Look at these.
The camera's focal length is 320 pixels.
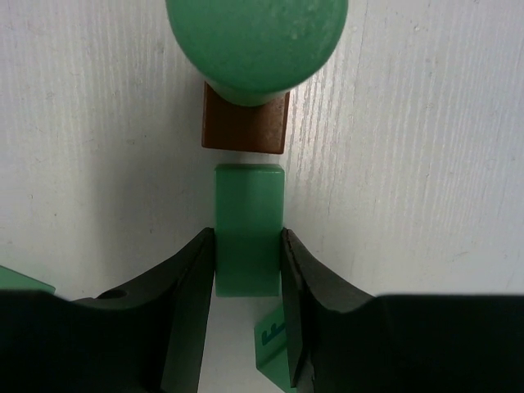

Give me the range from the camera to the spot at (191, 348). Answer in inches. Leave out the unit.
3.8

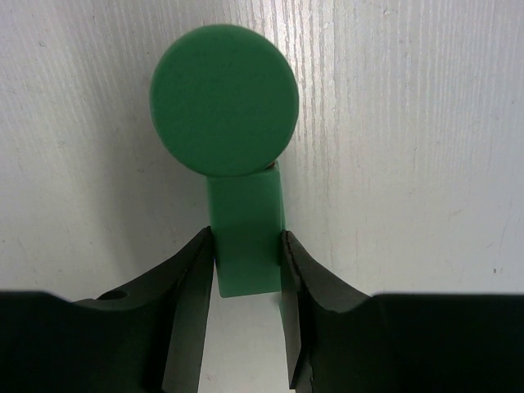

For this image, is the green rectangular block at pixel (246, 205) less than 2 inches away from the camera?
No.

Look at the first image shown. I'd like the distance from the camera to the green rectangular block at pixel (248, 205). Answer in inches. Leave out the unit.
5.3

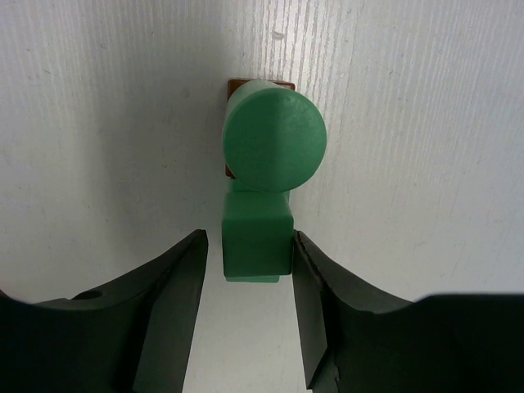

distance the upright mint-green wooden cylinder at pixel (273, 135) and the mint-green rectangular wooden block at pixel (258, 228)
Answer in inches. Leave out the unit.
2.1

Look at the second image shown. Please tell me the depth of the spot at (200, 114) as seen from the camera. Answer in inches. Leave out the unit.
2.4

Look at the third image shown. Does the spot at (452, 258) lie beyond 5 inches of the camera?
Yes.

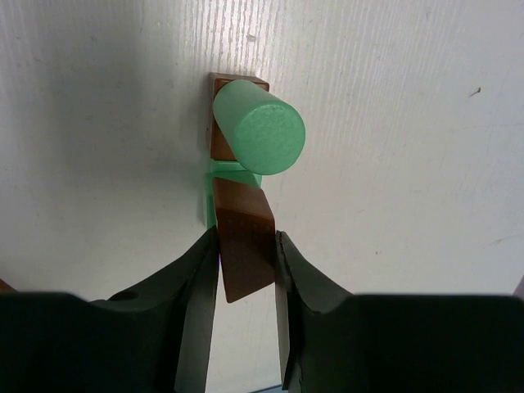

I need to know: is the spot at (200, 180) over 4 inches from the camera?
Yes.

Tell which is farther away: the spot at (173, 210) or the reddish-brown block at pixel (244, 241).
spot at (173, 210)

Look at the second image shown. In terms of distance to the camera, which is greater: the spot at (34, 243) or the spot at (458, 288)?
spot at (458, 288)

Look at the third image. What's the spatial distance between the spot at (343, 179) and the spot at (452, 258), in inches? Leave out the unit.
4.0

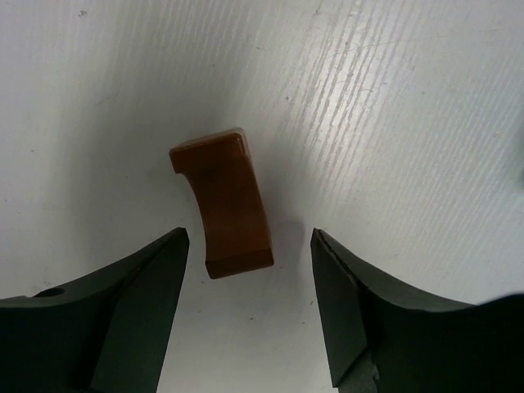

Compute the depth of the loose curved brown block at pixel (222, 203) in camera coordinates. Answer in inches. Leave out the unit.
5.7

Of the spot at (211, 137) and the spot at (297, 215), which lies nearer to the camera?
spot at (211, 137)

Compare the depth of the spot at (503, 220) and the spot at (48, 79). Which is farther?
spot at (503, 220)

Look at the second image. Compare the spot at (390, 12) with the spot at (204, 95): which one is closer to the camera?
spot at (204, 95)

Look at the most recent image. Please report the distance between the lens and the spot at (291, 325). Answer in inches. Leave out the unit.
7.2

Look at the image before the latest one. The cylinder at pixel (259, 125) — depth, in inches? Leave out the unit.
4.6

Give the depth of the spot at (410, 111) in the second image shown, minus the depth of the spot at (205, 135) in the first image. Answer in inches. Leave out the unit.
1.6

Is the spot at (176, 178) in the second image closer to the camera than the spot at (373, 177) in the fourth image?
Yes.

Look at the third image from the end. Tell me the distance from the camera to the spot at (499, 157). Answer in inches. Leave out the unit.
7.5

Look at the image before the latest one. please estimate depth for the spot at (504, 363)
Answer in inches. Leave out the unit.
1.2

